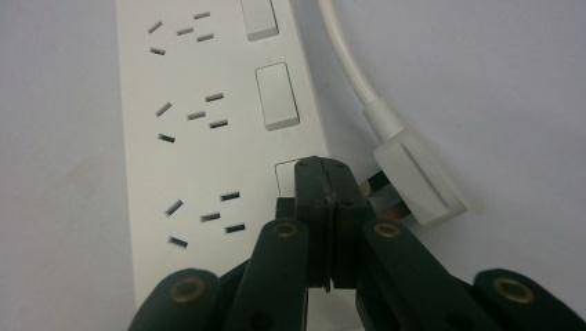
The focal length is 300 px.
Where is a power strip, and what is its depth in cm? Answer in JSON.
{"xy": [212, 65], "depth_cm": 13.4}
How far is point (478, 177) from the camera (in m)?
0.133
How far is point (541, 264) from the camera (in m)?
0.122
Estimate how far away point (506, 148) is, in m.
0.134
